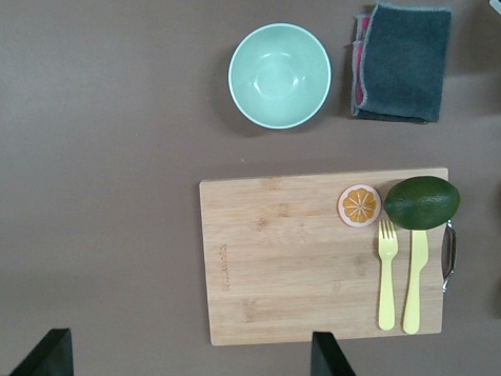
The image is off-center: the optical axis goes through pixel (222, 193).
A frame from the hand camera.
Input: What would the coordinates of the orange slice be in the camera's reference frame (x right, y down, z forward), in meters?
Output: (0.182, 0.015, 0.540)
